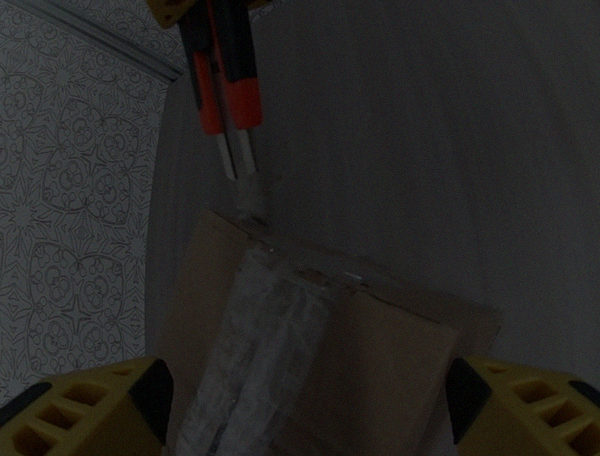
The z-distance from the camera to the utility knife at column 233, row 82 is 13 cm.
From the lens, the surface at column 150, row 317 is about 48 cm away.
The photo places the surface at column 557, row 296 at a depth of 19 cm.
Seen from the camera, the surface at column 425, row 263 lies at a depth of 26 cm.
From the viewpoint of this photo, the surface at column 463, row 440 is 8 cm away.
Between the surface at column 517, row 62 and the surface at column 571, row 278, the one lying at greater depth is the surface at column 517, row 62.
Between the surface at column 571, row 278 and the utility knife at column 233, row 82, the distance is 24 cm.
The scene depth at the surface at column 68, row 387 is 6 cm.
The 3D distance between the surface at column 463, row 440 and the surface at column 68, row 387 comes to 10 cm.
